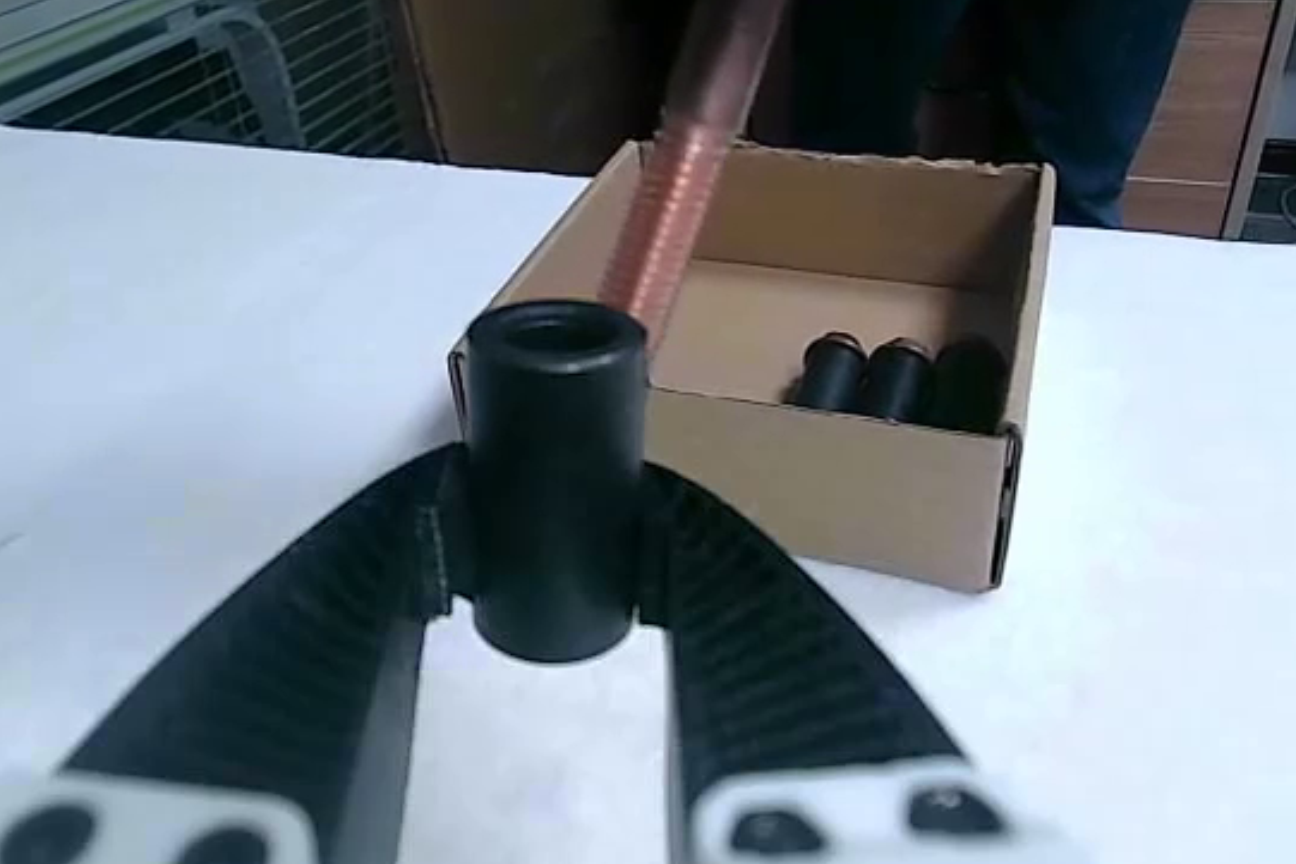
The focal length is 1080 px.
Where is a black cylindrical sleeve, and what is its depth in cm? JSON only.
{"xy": [556, 482], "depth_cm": 11.9}
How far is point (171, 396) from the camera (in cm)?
38.5
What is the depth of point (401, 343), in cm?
40.1
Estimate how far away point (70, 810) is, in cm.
7.5
